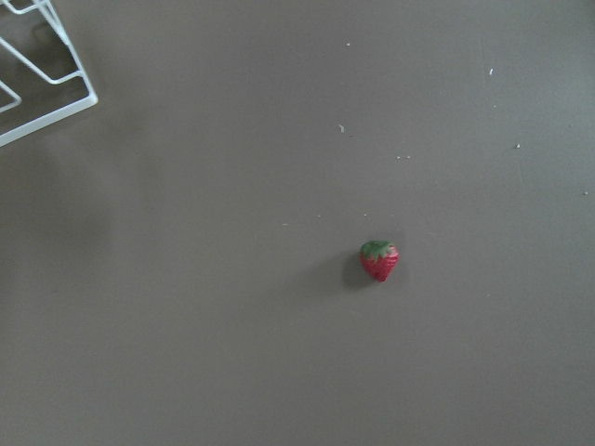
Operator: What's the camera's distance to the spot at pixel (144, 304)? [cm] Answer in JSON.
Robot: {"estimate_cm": 36.7}
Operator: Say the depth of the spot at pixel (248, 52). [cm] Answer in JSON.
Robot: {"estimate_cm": 41.1}
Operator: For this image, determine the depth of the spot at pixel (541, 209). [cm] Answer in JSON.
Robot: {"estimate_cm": 41.5}
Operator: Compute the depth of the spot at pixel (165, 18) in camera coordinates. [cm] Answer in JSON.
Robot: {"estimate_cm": 40.8}
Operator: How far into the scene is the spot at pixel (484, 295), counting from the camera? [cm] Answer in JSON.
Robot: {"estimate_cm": 39.7}
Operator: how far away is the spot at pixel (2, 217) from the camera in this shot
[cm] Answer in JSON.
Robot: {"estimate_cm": 36.7}
